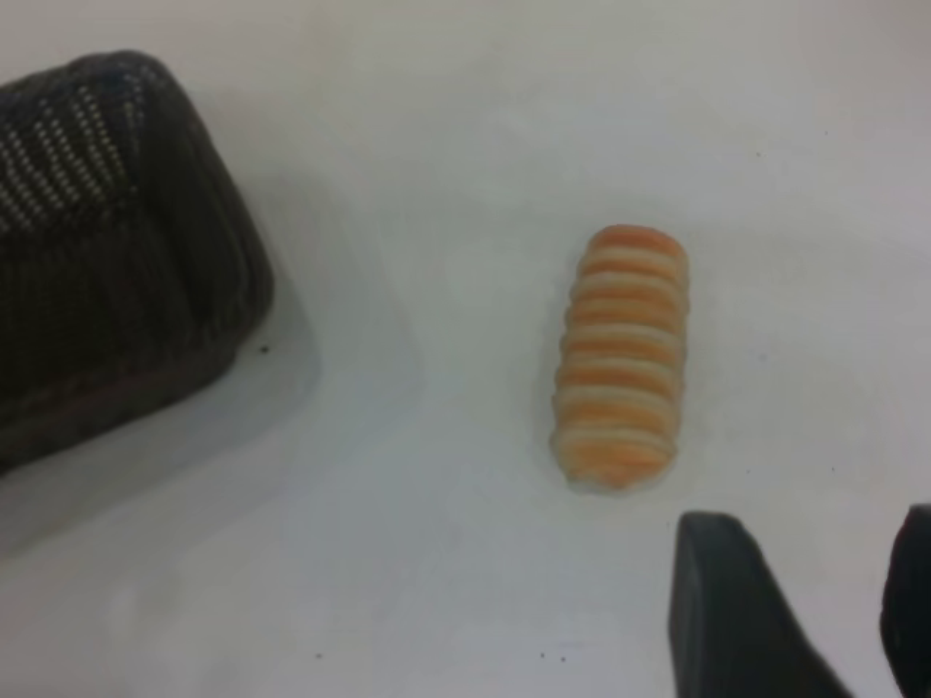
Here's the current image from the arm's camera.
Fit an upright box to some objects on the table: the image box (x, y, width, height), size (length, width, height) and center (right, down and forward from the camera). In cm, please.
1. orange striped bread: [553, 225, 135, 262], [13.8, 6.0, 4.0], [8.0, 0.5, 46.1] cm

